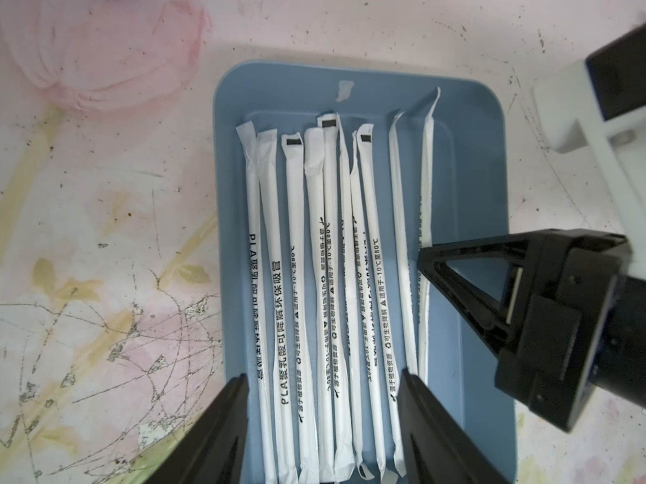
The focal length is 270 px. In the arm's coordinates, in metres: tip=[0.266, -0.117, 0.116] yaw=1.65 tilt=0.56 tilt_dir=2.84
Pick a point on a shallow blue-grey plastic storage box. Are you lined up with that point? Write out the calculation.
Shallow blue-grey plastic storage box: at (277, 95)
Going straight down, the gripper lands at: (294, 326)
Error right in the picture: about -0.014 m
Error up in the picture: about 0.140 m
Picture right, in the arm's axes = (cos(yaw), sin(yaw)) = (cos(1.65), sin(1.65)) = (-0.079, 0.997)
Picture up, in the arm's axes = (-sin(yaw), cos(yaw)) = (-0.997, -0.079)
Move = error right * picture right + error up * picture up = -0.014 * (-0.079, 0.997) + 0.140 * (-0.997, -0.079) = (-0.138, -0.025) m
Goal = tip + move = (0.266, -0.117) + (-0.138, -0.025) = (0.128, -0.142) m
Length of the move = sqrt((-0.138)^2 + (-0.025)^2) = 0.140 m
Lined up (within 0.02 m)? 0.140 >= 0.02, so no
